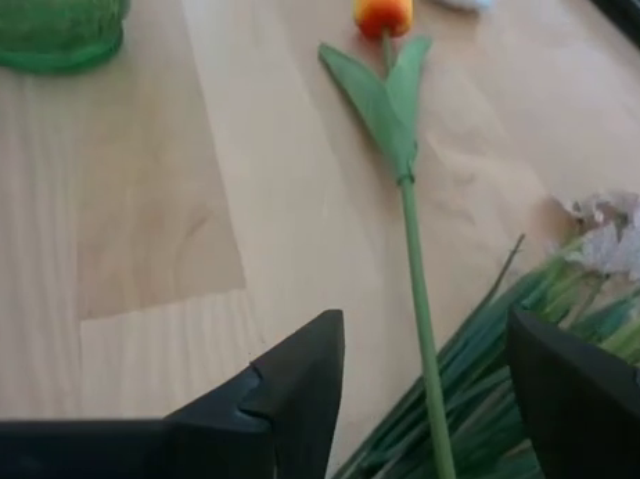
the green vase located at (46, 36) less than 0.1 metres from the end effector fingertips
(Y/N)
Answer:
N
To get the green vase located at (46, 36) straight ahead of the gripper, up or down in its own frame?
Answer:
up
